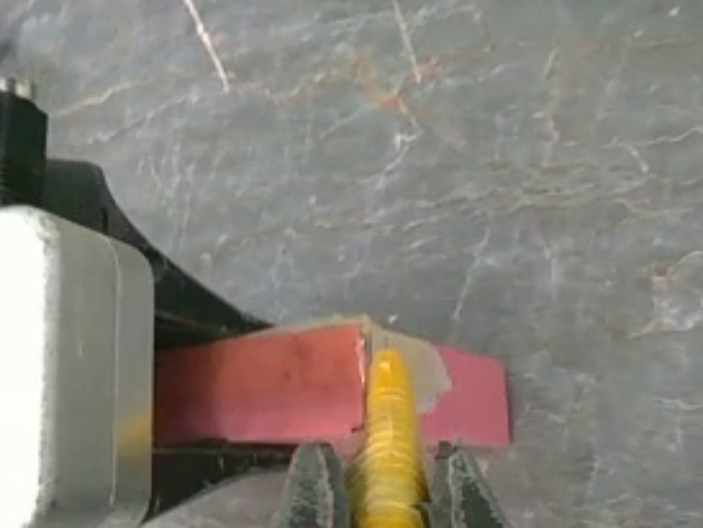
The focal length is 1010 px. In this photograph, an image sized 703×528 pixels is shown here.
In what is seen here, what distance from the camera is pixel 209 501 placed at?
0.335 m

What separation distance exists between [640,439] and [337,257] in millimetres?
127

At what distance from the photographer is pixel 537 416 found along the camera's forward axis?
28.9cm

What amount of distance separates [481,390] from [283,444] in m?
0.073

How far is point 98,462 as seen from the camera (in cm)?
12.8

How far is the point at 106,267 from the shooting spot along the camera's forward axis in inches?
5.23

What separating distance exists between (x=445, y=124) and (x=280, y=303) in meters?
0.085

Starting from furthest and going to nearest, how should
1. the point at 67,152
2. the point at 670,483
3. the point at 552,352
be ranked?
the point at 67,152 → the point at 552,352 → the point at 670,483

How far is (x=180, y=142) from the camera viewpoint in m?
0.417

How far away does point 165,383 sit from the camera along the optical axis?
0.799 feet

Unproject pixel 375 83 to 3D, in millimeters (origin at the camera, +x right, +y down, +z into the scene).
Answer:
(10, -66, 377)

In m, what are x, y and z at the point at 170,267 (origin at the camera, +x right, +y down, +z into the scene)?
(-0.041, 0.001, 0.231)

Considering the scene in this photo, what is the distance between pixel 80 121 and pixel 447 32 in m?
0.177

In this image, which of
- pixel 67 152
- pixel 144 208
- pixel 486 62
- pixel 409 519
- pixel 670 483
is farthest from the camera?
pixel 67 152

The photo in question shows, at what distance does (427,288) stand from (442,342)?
0.068ft

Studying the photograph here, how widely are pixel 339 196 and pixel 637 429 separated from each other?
14.1 cm

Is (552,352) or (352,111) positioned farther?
(352,111)

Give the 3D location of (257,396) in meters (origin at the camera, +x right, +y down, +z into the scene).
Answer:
(-0.022, 0.031, 0.234)

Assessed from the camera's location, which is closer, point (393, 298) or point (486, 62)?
point (393, 298)

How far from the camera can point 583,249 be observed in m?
0.305

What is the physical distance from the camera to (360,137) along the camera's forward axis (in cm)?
36.9

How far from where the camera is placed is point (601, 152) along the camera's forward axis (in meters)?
0.316
